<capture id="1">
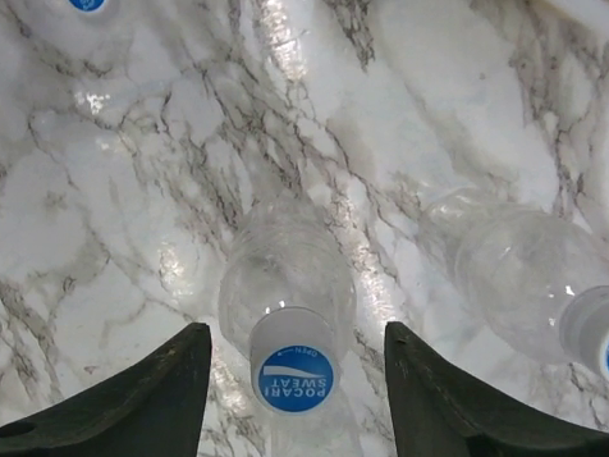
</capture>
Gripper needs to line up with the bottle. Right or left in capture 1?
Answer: right
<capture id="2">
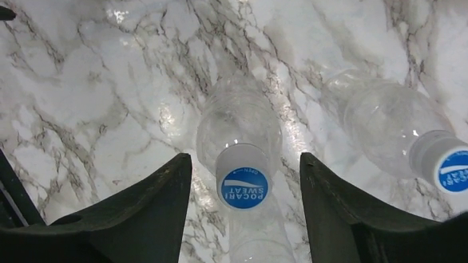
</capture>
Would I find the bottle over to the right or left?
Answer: right
